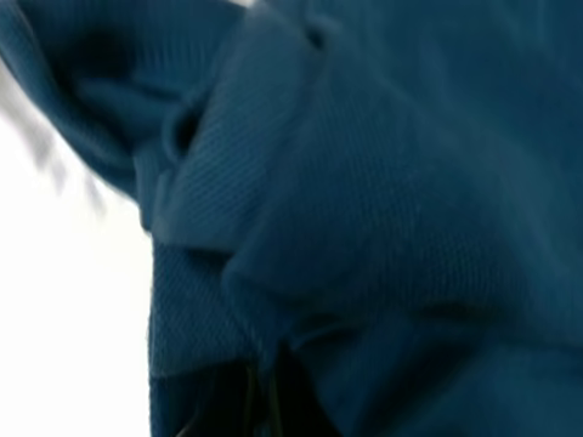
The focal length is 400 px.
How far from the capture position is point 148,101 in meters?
0.120

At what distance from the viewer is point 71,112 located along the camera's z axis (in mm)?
112

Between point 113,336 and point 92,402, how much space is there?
0.017 meters

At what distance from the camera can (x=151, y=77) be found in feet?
0.398

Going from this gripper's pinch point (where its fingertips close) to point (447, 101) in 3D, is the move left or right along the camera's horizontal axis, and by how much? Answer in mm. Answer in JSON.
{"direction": "right", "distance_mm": 69}

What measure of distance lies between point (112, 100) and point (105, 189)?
2.8 cm

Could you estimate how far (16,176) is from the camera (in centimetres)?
10.9

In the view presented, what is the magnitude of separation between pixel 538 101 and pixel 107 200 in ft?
0.589

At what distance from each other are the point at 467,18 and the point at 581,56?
0.198 ft

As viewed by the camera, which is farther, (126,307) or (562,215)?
(562,215)

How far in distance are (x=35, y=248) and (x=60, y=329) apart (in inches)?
0.94

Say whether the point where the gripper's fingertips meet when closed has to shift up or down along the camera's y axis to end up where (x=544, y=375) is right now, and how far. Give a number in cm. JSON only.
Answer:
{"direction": "down", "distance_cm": 2.2}

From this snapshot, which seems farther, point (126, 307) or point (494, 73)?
point (494, 73)

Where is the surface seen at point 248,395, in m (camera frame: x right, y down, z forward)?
(-0.008, 0.031, 0.068)

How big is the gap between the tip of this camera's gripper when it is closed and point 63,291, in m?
0.058

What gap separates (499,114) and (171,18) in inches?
5.33

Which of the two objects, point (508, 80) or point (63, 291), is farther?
point (508, 80)

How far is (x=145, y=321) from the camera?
108 millimetres

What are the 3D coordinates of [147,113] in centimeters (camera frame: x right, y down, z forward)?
(-4.4, -3.2, 11.9)

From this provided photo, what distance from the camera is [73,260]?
4.21 inches

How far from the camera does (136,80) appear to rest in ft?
0.396

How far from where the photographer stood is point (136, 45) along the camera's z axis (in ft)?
0.392

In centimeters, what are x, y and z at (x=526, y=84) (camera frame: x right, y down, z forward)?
(10.2, -5.8, 17.7)

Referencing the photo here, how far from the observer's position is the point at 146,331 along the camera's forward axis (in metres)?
0.107

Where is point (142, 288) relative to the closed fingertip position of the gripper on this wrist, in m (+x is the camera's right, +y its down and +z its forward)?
(-0.036, -0.014, 0.016)
